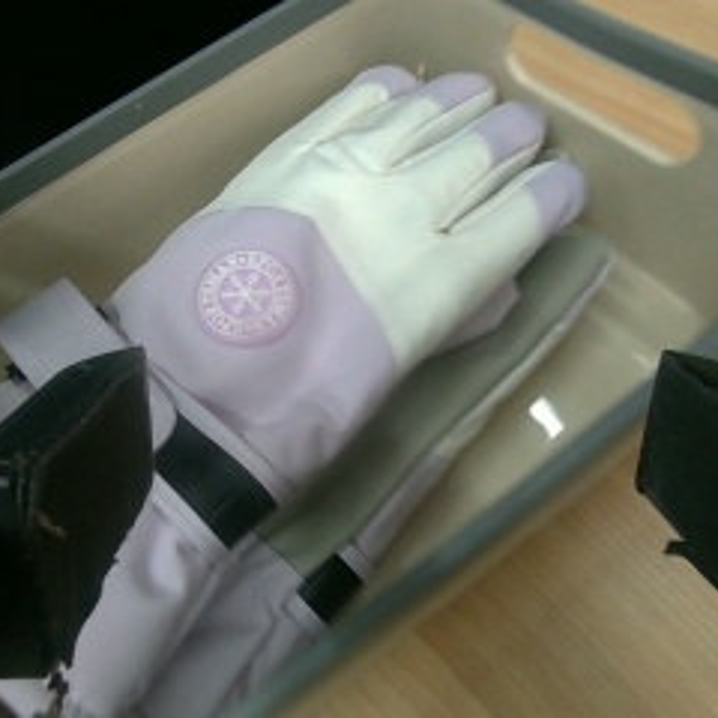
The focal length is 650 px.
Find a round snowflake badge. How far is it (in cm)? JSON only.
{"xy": [246, 294], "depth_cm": 18.5}
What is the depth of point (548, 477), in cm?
13.2
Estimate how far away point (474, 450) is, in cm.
22.7
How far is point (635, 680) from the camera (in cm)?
18.5
